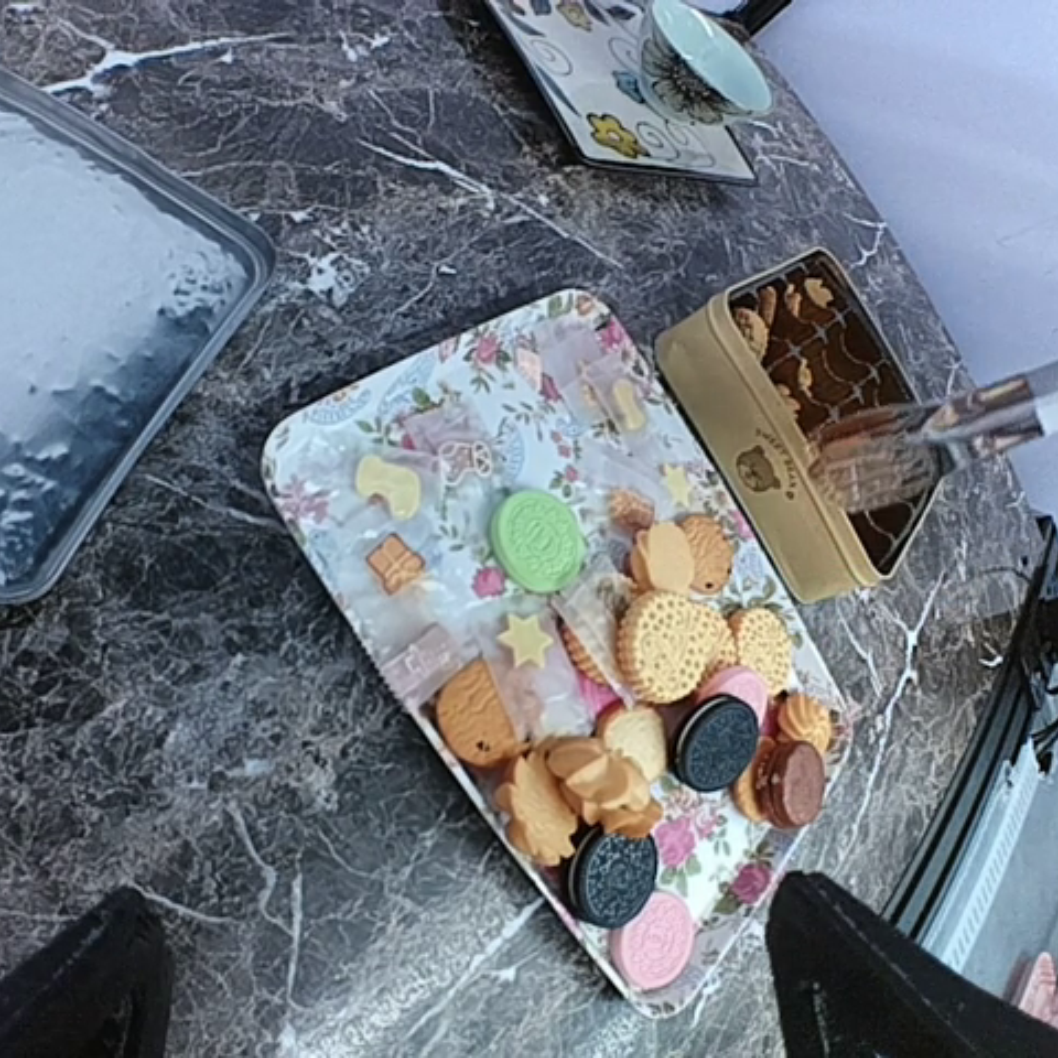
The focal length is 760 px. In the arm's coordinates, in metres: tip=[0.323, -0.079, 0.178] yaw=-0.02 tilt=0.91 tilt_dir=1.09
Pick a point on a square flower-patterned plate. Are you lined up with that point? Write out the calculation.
Square flower-patterned plate: at (721, 860)
Where the gripper would land, going straight down: (224, 855)
Error right in the image: about 0.229 m
Error up in the image: about -0.015 m
Image right, in the arm's axes = (cos(yaw), sin(yaw)) = (cos(-0.02), sin(-0.02)) = (1.000, -0.020)
Image up, in the arm's axes = (-sin(yaw), cos(yaw)) = (0.020, 1.000)
Move = error right * image right + error up * image up = 0.229 * (1.000, -0.020) + (-0.015) * (0.020, 1.000) = (0.229, -0.020) m
New position = tip + move = (0.323, -0.079) + (0.229, -0.020) = (0.552, -0.099) m
Distance to move = sqrt(0.229^2 + (-0.020)^2) = 0.230 m
Lined up (within 0.02 m)? 0.230 >= 0.02, so no
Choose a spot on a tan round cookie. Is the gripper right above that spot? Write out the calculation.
Tan round cookie: at (761, 633)
Where the gripper would land, going straight down: (224, 855)
Error right in the image: about 0.256 m
Error up in the image: about 0.096 m
Image right, in the arm's axes = (cos(yaw), sin(yaw)) = (cos(-0.02), sin(-0.02)) = (1.000, -0.020)
Image up, in the arm's axes = (-sin(yaw), cos(yaw)) = (0.020, 1.000)
Move = error right * image right + error up * image up = 0.256 * (1.000, -0.020) + 0.096 * (0.020, 1.000) = (0.258, 0.091) m
New position = tip + move = (0.323, -0.079) + (0.258, 0.091) = (0.581, 0.012) m
Distance to move = sqrt(0.258^2 + 0.091^2) = 0.274 m
Lined up (within 0.02 m)? 0.274 >= 0.02, so no
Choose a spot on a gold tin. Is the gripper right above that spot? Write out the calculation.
Gold tin: at (829, 362)
Where the gripper would land, going straight down: (224, 855)
Error right in the image: about 0.326 m
Error up in the image: about 0.264 m
Image right, in the arm's axes = (cos(yaw), sin(yaw)) = (cos(-0.02), sin(-0.02)) = (1.000, -0.020)
Image up, in the arm's axes = (-sin(yaw), cos(yaw)) = (0.020, 1.000)
Move = error right * image right + error up * image up = 0.326 * (1.000, -0.020) + 0.264 * (0.020, 1.000) = (0.331, 0.257) m
New position = tip + move = (0.323, -0.079) + (0.331, 0.257) = (0.654, 0.178) m
Distance to move = sqrt(0.331^2 + 0.257^2) = 0.419 m
Lined up (within 0.02 m)? 0.419 >= 0.02, so no
